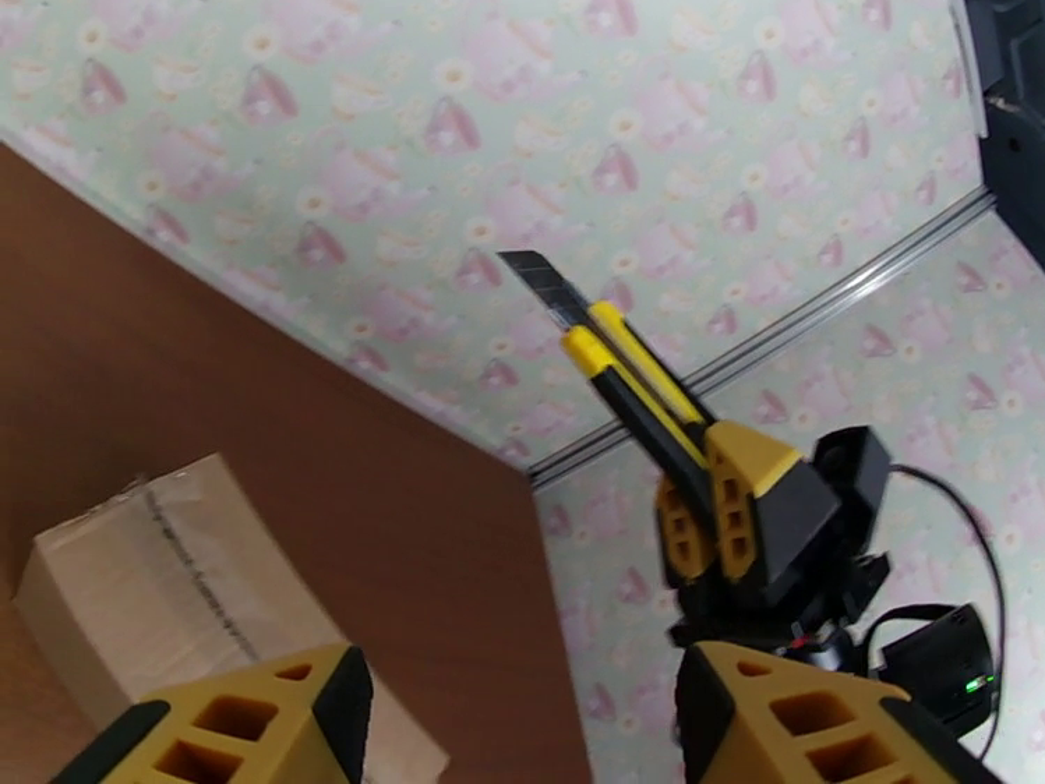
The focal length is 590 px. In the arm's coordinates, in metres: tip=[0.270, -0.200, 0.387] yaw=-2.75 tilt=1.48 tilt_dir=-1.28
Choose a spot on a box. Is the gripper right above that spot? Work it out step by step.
Box: at (165, 588)
Going straight down, the gripper lands at: (102, 756)
Gap right in the picture: about -0.025 m, ignoring height (the point only appears right of the landing spot because of the viewpoint)
Gap up in the picture: about 0.079 m
Picture right, in the arm's axes = (cos(yaw), sin(yaw)) = (cos(-2.75), sin(-2.75)) = (-0.924, -0.382)
Picture up, in the arm's axes = (-sin(yaw), cos(yaw)) = (0.382, -0.924)
Move = gap right * picture right + gap up * picture up = -0.025 * (-0.924, -0.382) + 0.079 * (0.382, -0.924) = (0.053, -0.063) m
New position = tip + move = (0.270, -0.200) + (0.053, -0.063) = (0.323, -0.263) m
Distance to move = sqrt(0.053^2 + (-0.063)^2) = 0.082 m
Lined up (within 0.02 m)? 0.082 >= 0.02, so no
